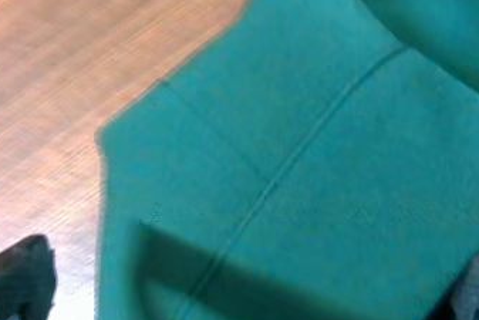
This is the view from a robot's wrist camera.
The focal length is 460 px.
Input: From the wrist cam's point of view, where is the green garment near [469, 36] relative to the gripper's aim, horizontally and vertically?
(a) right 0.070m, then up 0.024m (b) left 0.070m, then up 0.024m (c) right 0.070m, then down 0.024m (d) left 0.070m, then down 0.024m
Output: (a) right 0.070m, then up 0.024m
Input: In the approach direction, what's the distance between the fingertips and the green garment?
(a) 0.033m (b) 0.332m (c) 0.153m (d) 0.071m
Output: (d) 0.071m
